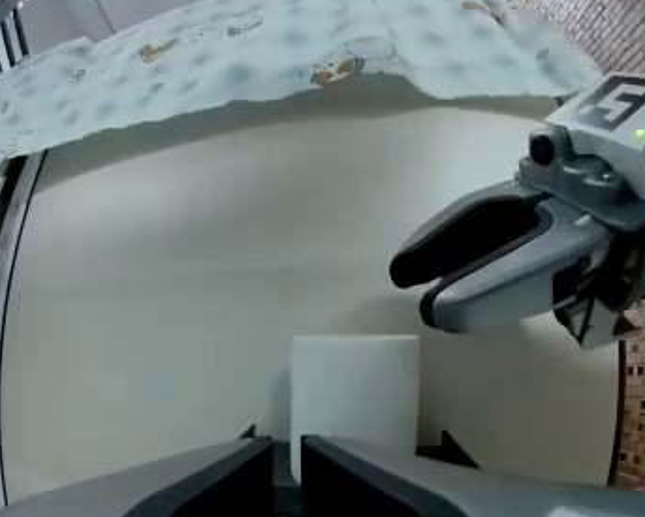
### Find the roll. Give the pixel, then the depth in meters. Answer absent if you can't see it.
(354, 388), 0.172 m

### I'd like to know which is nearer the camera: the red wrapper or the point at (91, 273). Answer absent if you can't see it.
absent

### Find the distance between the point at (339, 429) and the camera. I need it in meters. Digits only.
0.164

